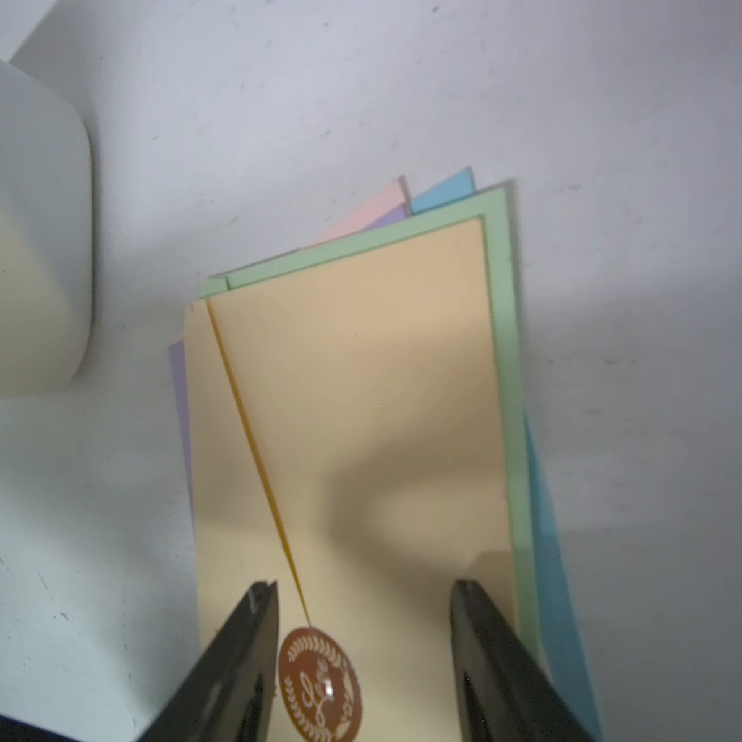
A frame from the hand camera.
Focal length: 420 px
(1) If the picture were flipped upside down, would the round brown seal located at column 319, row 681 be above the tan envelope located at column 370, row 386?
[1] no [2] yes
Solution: [2]
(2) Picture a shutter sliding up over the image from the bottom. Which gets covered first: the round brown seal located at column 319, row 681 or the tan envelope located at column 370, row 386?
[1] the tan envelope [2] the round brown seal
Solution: [2]
